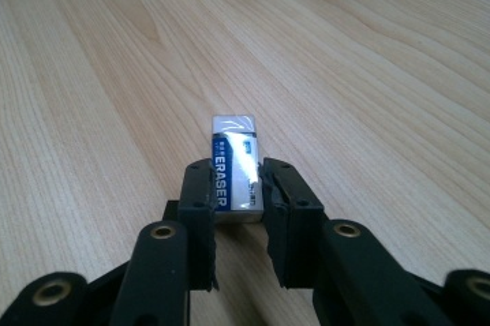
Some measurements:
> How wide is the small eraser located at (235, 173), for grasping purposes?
1.4 cm
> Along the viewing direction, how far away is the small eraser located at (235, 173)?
8.9 cm
